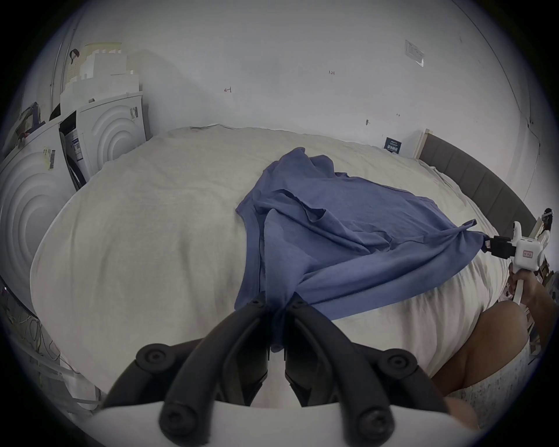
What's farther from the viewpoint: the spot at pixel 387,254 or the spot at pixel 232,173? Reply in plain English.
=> From the camera's viewpoint, the farther of the spot at pixel 387,254 and the spot at pixel 232,173 is the spot at pixel 232,173.
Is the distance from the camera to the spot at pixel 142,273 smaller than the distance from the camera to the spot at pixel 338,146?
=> Yes.
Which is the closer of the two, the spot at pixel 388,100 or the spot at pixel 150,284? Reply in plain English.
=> Of the two, the spot at pixel 388,100 and the spot at pixel 150,284, the one nearest the camera is the spot at pixel 150,284.
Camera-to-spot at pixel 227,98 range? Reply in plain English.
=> The spot at pixel 227,98 sits 813 millimetres from the camera.
